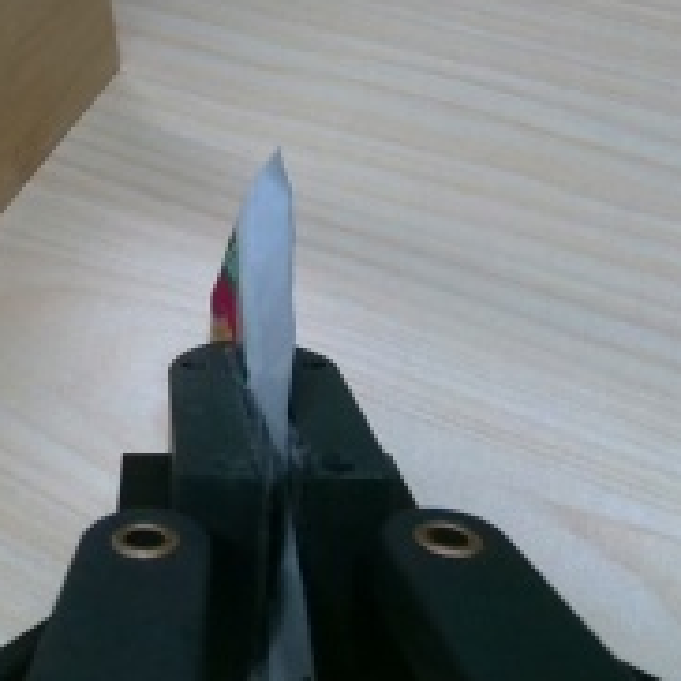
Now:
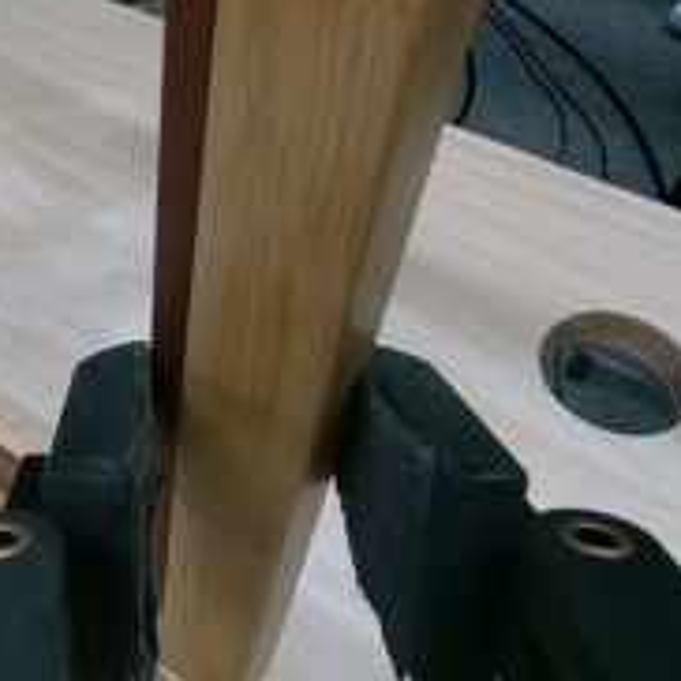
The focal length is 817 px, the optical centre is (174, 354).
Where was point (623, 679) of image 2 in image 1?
on the gripper
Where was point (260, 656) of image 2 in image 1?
out of view
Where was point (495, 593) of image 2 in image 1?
on the gripper
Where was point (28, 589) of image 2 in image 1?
on the gripper
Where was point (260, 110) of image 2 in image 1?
out of view
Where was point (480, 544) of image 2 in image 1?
on the gripper
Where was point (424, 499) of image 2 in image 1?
on the gripper
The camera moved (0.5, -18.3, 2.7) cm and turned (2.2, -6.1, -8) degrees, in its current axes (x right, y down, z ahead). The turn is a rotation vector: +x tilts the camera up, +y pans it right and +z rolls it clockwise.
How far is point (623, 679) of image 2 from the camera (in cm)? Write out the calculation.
In image 1: it moves with the camera, so can't triangulate
Depth: about 5.3 cm
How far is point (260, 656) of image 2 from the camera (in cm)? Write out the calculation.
In image 1: out of view, so can't triangulate
Depth: about 13.7 cm
